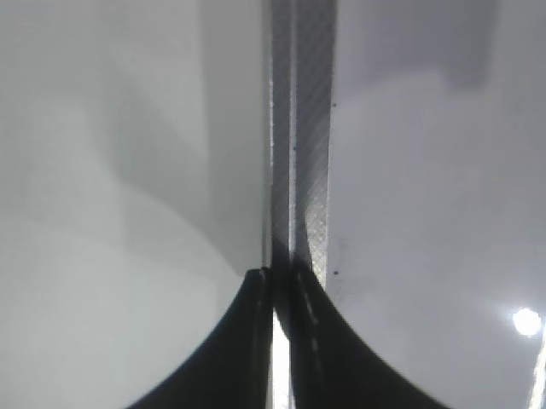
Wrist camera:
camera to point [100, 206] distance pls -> ~4.4 inches
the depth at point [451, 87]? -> ~4.3 inches
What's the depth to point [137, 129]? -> ~4.2 inches
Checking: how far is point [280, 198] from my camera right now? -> ~4.3 inches
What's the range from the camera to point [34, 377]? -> ~5.1 inches
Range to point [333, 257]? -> ~4.7 inches
